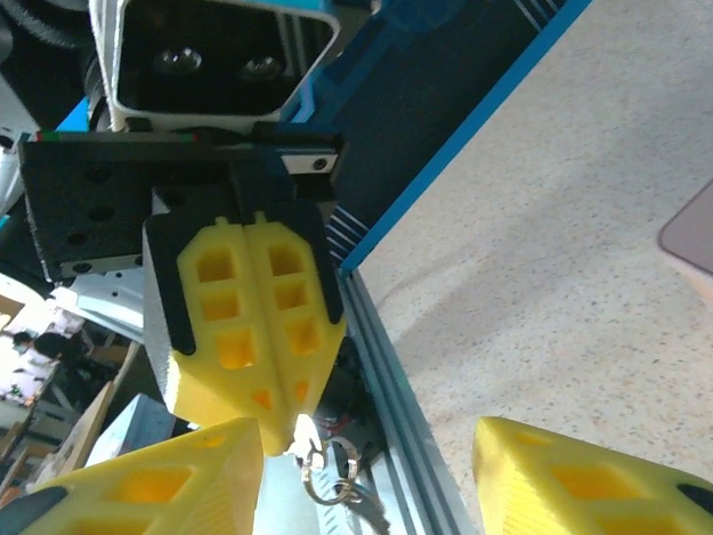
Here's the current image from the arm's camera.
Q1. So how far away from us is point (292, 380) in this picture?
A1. 12.1 cm.

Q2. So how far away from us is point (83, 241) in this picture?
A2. 13.9 cm.

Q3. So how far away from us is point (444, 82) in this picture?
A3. 72.8 cm.

